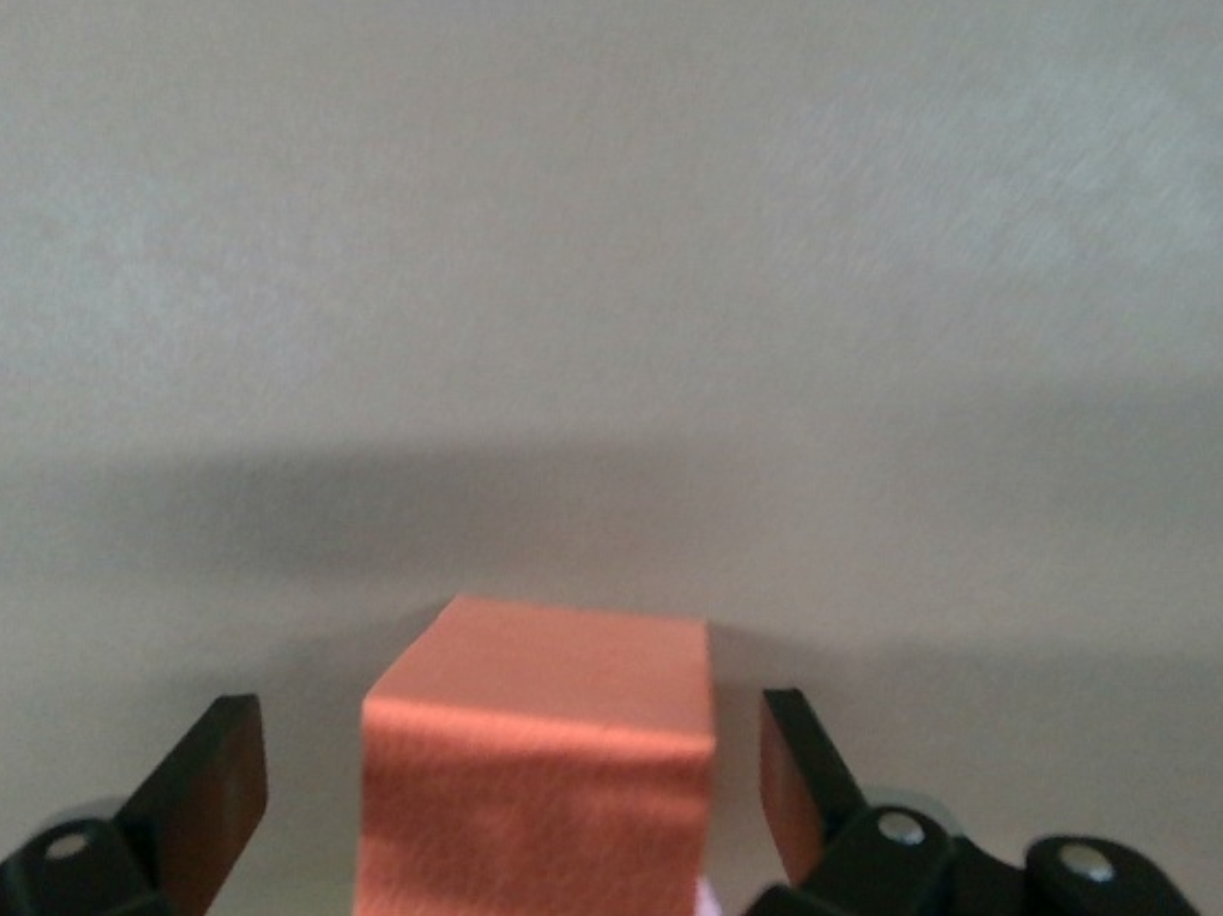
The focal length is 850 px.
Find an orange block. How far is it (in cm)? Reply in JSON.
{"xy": [537, 740], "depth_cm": 13.8}
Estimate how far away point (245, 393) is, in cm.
20.9
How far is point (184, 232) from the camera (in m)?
0.209
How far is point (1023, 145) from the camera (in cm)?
18.0
